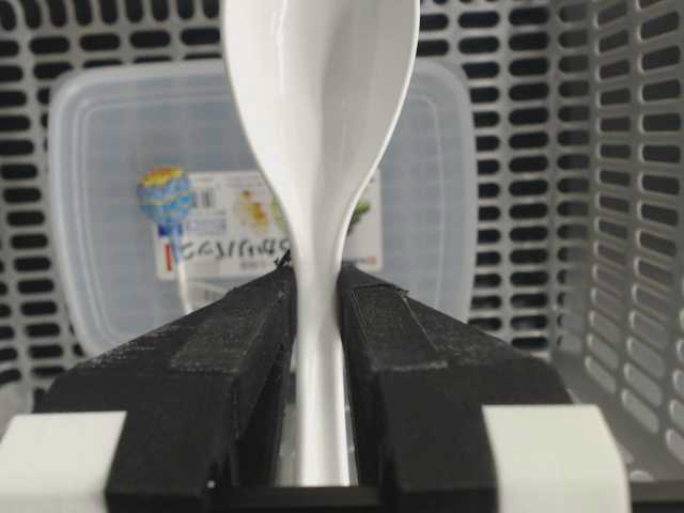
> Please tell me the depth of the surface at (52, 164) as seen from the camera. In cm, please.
Roughly 33.6 centimeters
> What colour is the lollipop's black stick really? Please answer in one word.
White
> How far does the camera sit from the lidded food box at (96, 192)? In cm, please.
Roughly 34.1 centimeters
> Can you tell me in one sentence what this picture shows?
A black gripper holds a glossy white spoon above a grey slatted plastic crate that has a translucent container with a label and a lollipop in it.
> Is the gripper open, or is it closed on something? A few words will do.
Closed on a white spoon
